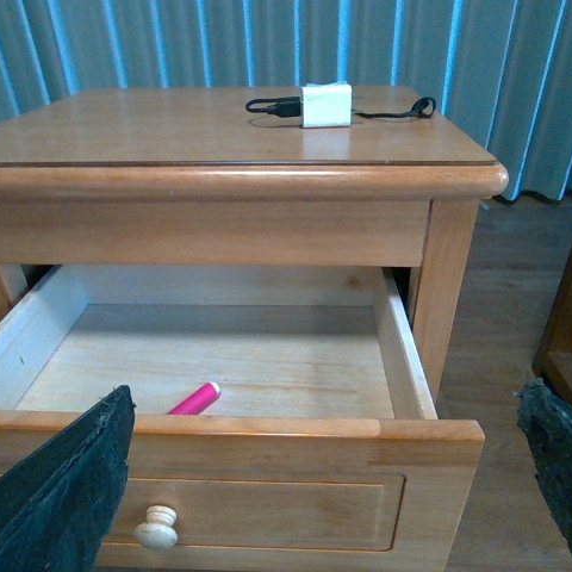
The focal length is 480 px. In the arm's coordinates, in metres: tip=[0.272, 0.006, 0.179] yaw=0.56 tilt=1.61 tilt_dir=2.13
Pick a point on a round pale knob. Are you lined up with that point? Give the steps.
Round pale knob: at (157, 527)
Where the gripper would land if lowered straight down: below the picture
Gap right in the picture ≈ -0.087 m
Gap up in the picture ≈ 0.103 m
Picture right, in the arm's axes = (cos(yaw), sin(yaw)) = (cos(0.56), sin(0.56)) = (0.847, 0.531)
Picture up, in the arm's axes = (-sin(yaw), cos(yaw)) = (-0.531, 0.847)
Move = gap right × picture right + gap up × picture up = -0.087 × (0.847, 0.531) + 0.103 × (-0.531, 0.847) = (-0.128, 0.041) m
Goal = tip + move = (0.272, 0.006) + (-0.128, 0.041) = (0.144, 0.047) m
Distance to move = √((-0.128)² + 0.041²) = 0.134 m
Lined up (within 0.02 m)? 0.134 ≥ 0.02, so no
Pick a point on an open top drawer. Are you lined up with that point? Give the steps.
Open top drawer: at (411, 359)
Where the gripper would land if lowered straight down: below the picture
Gap right in the picture ≈ 0.086 m
Gap up in the picture ≈ 0.215 m
Picture right, in the arm's axes = (cos(yaw), sin(yaw)) = (cos(0.56), sin(0.56)) = (0.847, 0.531)
Picture up, in the arm's axes = (-sin(yaw), cos(yaw)) = (-0.531, 0.847)
Move = gap right × picture right + gap up × picture up = 0.086 × (0.847, 0.531) + 0.215 × (-0.531, 0.847) = (-0.041, 0.228) m
Goal = tip + move = (0.272, 0.006) + (-0.041, 0.228) = (0.231, 0.234) m
Distance to move = √((-0.041)² + 0.228²) = 0.232 m
Lined up (within 0.02 m)? 0.232 ≥ 0.02, so no
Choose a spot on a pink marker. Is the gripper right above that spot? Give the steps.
Pink marker: at (194, 399)
Where the gripper would land if lowered straight down: below the picture
Gap right in the picture ≈ -0.089 m
Gap up in the picture ≈ 0.239 m
Picture right, in the arm's axes = (cos(yaw), sin(yaw)) = (cos(0.56), sin(0.56)) = (0.847, 0.531)
Picture up, in the arm's axes = (-sin(yaw), cos(yaw)) = (-0.531, 0.847)
Move = gap right × picture right + gap up × picture up = -0.089 × (0.847, 0.531) + 0.239 × (-0.531, 0.847) = (-0.202, 0.155) m
Goal = tip + move = (0.272, 0.006) + (-0.202, 0.155) = (0.070, 0.161) m
Distance to move = √((-0.202)² + 0.155²) = 0.255 m
Lined up (within 0.02 m)? 0.255 ≥ 0.02, so no
